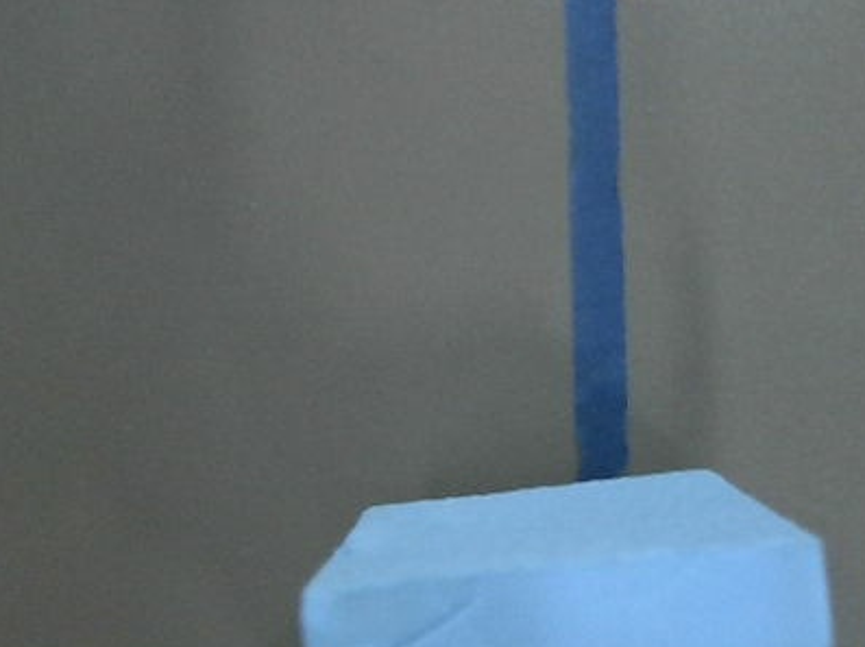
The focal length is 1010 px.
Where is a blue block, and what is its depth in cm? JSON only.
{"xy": [630, 626], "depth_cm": 11.5}
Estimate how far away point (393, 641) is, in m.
0.116
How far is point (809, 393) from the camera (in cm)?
18.9
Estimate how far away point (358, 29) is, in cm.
19.2
